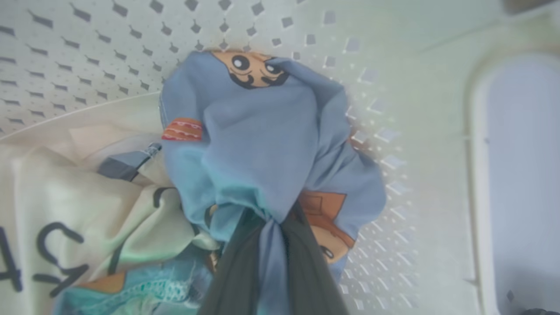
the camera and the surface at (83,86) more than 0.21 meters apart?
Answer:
No
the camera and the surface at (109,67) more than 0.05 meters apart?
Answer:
Yes
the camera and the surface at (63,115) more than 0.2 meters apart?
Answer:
No
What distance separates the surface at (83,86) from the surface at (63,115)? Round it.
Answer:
3 centimeters
